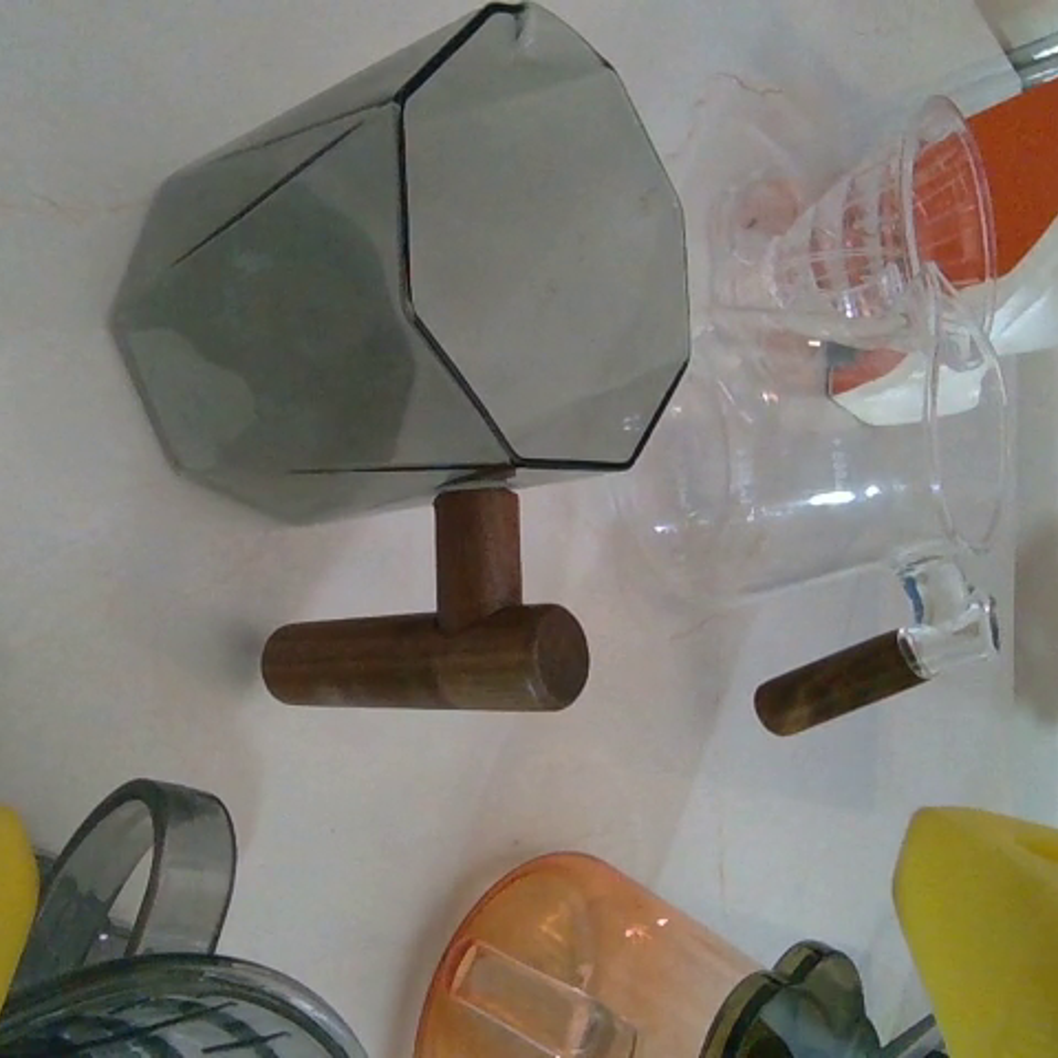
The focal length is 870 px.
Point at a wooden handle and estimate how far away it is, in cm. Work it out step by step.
Location: (873, 671)
Opposite edges: (758, 716), (909, 655)
Apparent size = sqrt((909 - 758)^2 + (716 - 655)^2) = 163 px
Actual size ≈ 6.0 cm
Depth = focal length * actual size / apparent size = 870 * 6.0 / 163 = 32.0 cm
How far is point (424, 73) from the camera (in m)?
0.14
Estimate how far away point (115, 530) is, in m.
0.19
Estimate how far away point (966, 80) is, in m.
0.62
